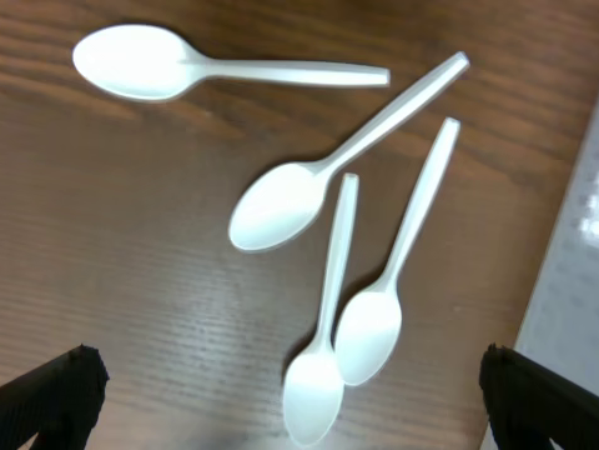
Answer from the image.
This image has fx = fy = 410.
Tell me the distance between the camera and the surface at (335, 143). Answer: 0.238 m
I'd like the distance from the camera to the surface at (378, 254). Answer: 0.251 m
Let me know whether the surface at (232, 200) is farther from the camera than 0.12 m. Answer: Yep
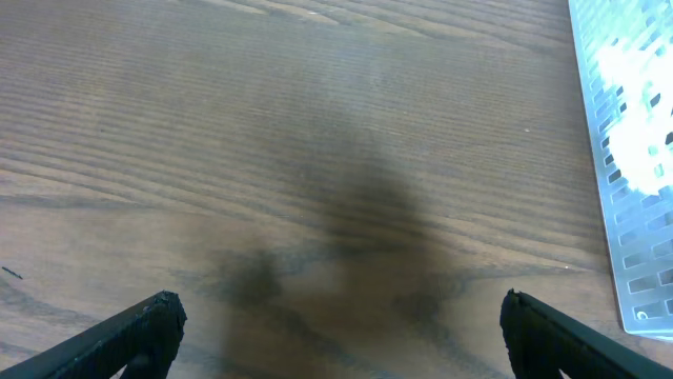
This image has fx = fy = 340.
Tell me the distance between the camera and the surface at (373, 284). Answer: 0.189 m
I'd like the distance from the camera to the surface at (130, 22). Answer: 0.269 m
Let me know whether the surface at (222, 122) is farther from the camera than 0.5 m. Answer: Nope
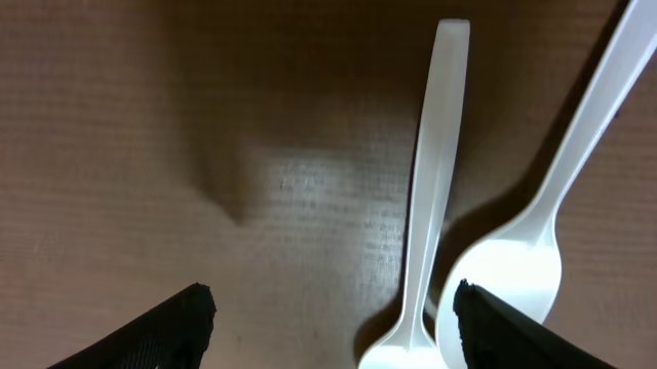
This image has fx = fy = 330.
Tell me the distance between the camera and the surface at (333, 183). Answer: 0.107 m
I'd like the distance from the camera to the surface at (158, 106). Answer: 0.099 m
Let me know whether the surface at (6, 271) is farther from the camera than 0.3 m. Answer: Nope
